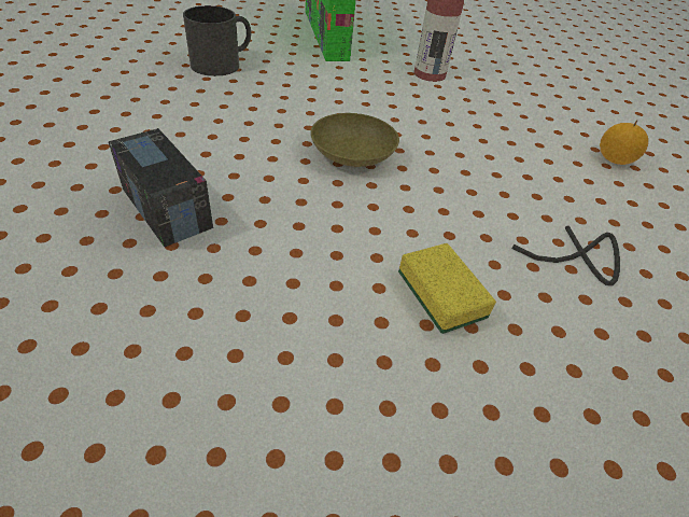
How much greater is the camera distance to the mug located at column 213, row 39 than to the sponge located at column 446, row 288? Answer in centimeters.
32.2 cm.
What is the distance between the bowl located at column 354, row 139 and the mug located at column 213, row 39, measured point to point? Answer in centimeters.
32.5 cm.
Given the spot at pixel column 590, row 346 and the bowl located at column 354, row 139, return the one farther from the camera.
The bowl located at column 354, row 139.
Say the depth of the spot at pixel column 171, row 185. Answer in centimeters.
51.7 cm.
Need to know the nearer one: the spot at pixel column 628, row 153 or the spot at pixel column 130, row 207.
The spot at pixel column 130, row 207.
